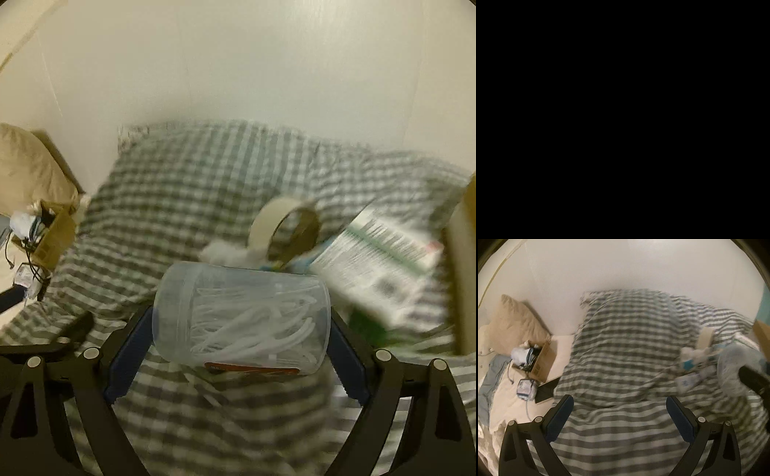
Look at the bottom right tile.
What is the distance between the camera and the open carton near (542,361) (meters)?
Approximately 0.362 meters.

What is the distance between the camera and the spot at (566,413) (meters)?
Approximately 0.086 meters.

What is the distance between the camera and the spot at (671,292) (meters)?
Approximately 0.311 meters.

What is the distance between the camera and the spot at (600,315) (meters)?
Approximately 0.249 meters.

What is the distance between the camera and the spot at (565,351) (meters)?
Approximately 0.464 meters.

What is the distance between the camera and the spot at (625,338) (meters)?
Approximately 0.236 meters.

